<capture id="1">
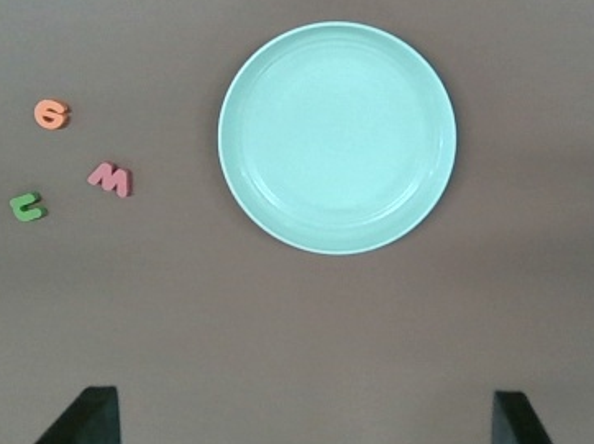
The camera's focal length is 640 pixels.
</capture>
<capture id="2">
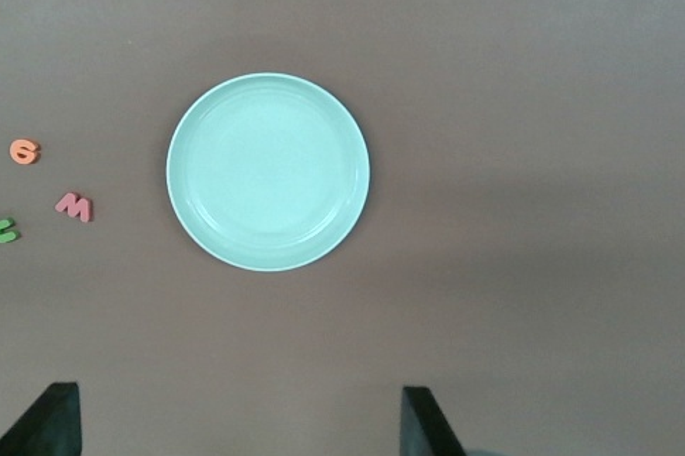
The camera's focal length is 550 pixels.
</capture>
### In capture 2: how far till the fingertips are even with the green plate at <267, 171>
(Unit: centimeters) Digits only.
40.1

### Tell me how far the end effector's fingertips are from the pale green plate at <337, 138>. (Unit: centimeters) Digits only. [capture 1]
39.9

